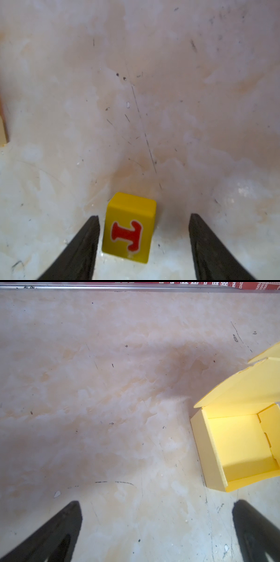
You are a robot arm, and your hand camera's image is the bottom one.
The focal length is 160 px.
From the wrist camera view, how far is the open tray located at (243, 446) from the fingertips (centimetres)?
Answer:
23.3 centimeters
